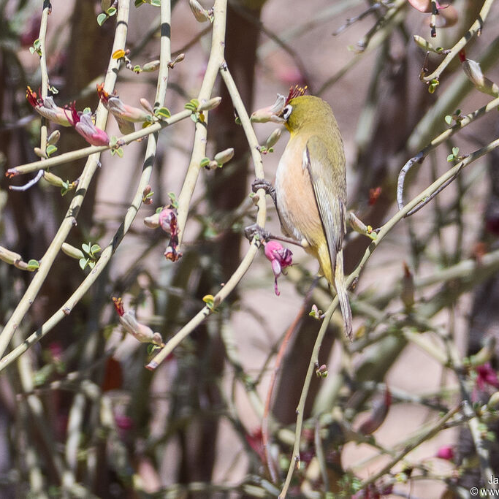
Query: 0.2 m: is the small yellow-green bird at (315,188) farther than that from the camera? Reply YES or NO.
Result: YES.
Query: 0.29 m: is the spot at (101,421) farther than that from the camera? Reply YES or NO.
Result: YES.
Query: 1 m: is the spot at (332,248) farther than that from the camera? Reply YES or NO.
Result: NO.
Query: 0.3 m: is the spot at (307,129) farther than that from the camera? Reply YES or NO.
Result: YES.
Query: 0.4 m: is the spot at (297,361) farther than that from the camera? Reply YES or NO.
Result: YES.
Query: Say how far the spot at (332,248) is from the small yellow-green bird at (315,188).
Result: It comes to 1.1 in.
